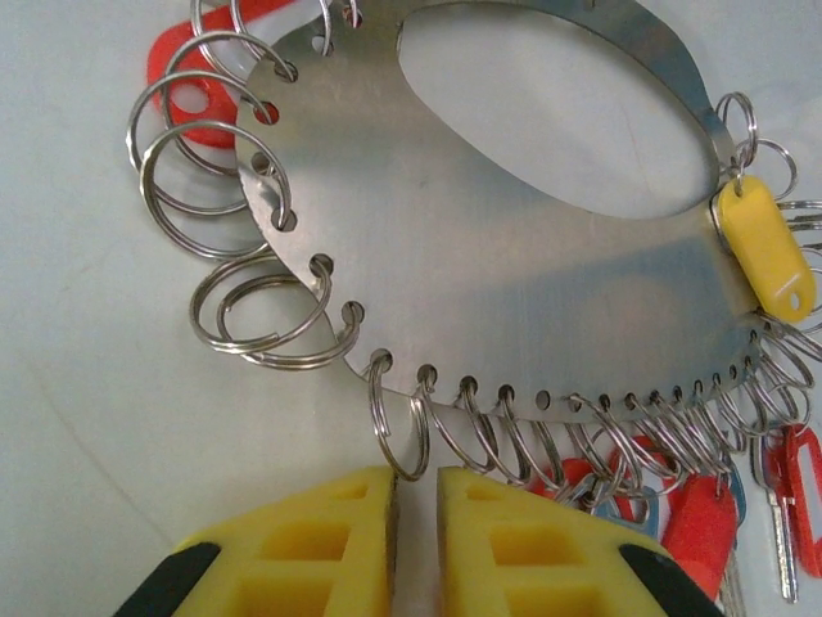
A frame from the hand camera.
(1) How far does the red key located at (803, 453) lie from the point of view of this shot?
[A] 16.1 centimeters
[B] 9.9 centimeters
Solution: A
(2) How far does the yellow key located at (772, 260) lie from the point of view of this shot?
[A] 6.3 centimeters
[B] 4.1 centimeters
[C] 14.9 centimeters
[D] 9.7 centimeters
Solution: C
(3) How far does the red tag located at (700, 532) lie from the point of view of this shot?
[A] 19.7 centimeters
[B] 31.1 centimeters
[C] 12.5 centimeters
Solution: C
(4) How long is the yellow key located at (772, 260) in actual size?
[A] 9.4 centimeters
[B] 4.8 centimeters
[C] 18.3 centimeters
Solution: B
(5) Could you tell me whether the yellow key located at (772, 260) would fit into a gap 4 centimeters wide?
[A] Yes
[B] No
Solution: A
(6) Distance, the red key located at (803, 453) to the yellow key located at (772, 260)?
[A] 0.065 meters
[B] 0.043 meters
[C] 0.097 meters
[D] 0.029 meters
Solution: A
